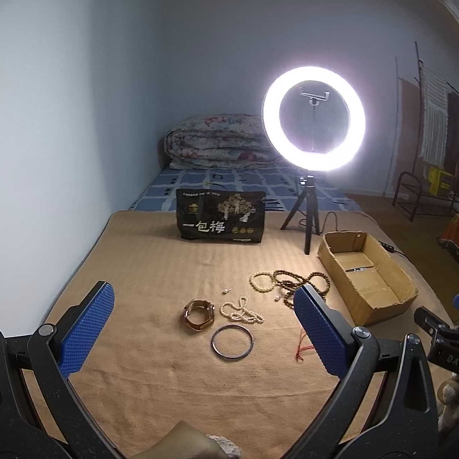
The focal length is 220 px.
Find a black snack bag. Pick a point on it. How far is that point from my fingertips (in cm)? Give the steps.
Where the fingertips would meet: pixel (201, 279), depth ≈ 13.1 cm
Black snack bag: pixel (207, 214), depth ≈ 57.6 cm
Ahead = object depth - fingertip depth = 57.6 - 13.1 = 44.5 cm
Right of the fingertips ≈ 1.7 cm
Down from the fingertips ≈ -5.7 cm
Total distance = sqrt(ahead^2 + right^2 + down^2) = sqrt(44.5^2 + 1.7^2 + (-5.7)^2) = 44.9 cm
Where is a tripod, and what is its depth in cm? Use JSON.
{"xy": [309, 193], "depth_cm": 52.2}
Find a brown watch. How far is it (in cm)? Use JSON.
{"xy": [196, 303], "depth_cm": 39.4}
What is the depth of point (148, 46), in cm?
84.1
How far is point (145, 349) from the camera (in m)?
0.32
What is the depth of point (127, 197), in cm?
83.8
